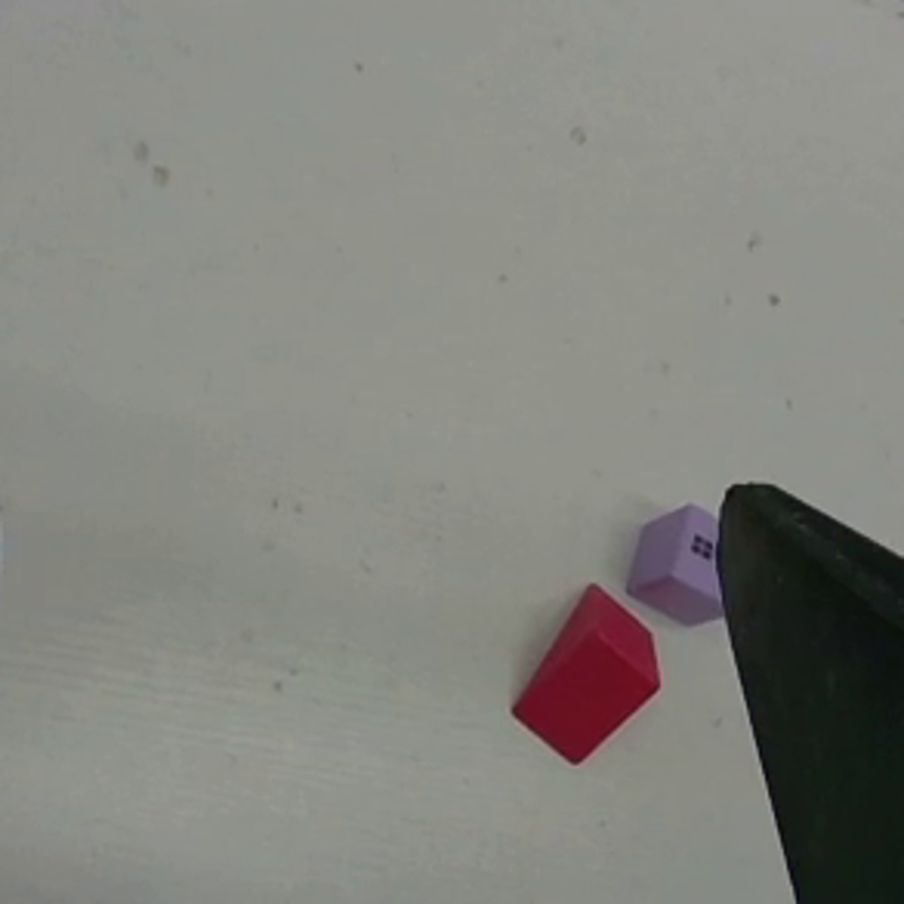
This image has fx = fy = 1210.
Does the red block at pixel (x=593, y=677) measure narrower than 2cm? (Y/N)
N
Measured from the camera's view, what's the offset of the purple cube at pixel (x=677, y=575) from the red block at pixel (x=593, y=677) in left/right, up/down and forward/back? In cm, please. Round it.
3cm right, 3cm up, 2cm forward
